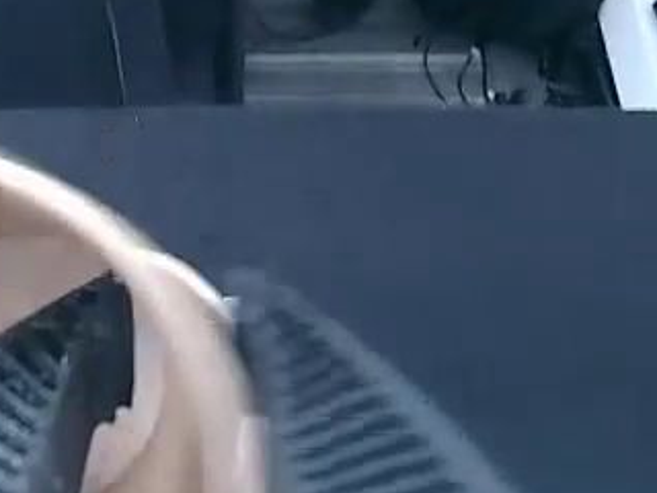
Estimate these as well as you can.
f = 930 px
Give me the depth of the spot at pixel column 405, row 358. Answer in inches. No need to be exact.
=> 14 in
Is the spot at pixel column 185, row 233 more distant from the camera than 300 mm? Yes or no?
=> yes
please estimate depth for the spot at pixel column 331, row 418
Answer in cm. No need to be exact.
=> 11 cm
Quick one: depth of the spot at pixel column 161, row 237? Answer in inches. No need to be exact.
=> 16 in
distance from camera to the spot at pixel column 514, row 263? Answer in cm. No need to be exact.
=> 38 cm
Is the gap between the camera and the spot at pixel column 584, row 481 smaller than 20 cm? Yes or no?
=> no
